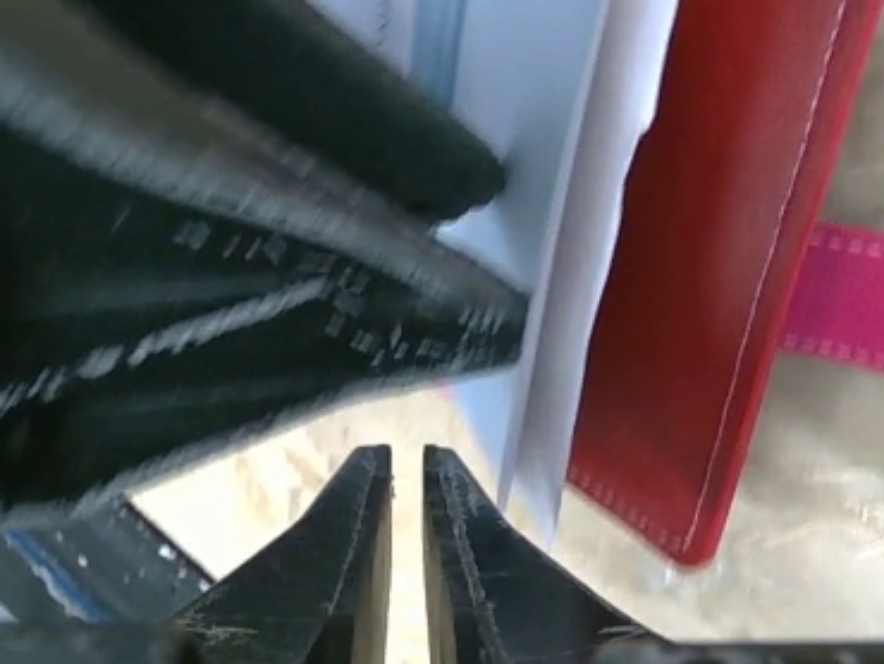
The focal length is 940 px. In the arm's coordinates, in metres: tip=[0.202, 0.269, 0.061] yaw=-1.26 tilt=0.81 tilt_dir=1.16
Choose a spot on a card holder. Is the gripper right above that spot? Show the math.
Card holder: at (722, 249)
Spot straight below the gripper: (565, 367)
Gap right in the picture ~ 0.038 m
Gap up in the picture ~ 0.035 m
Picture right, in the arm's axes = (cos(yaw), sin(yaw)) = (cos(-1.26), sin(-1.26)) = (0.306, -0.952)
Picture up, in the arm's axes = (-sin(yaw), cos(yaw)) = (0.952, 0.306)
Move = gap right * picture right + gap up * picture up = 0.038 * (0.306, -0.952) + 0.035 * (0.952, 0.306) = (0.045, -0.025) m
Goal = tip + move = (0.202, 0.269) + (0.045, -0.025) = (0.247, 0.244) m
Distance to move = sqrt(0.045**2 + (-0.025)**2) = 0.051 m
Lined up (within 0.02 m)? 0.051 >= 0.02, so no
